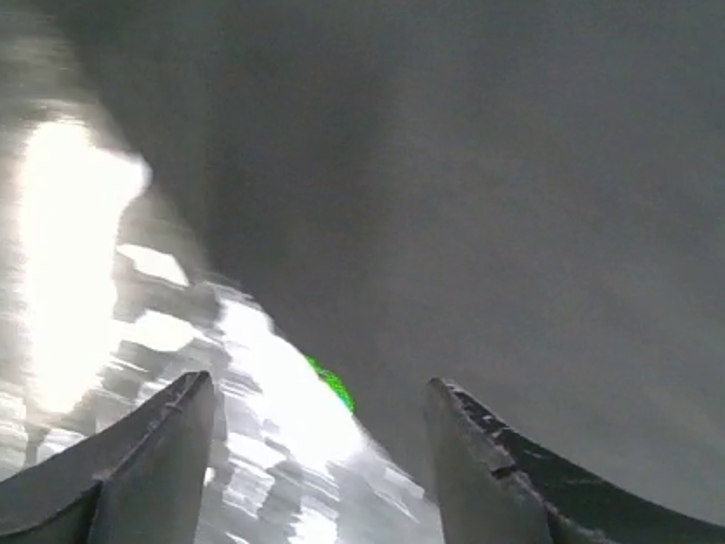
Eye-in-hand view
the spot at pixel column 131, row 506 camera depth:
0.088 m
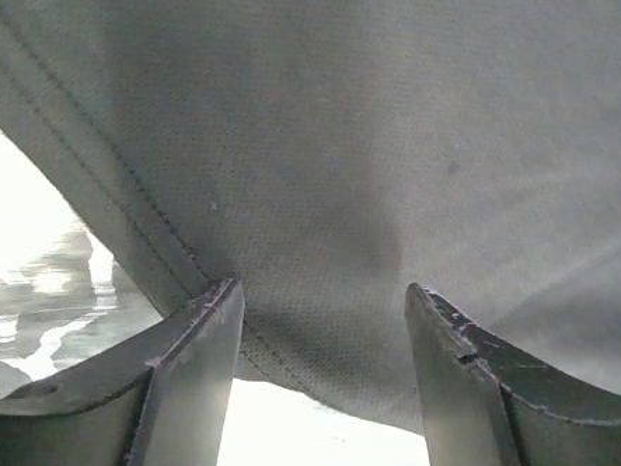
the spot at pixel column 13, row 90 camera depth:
0.118 m
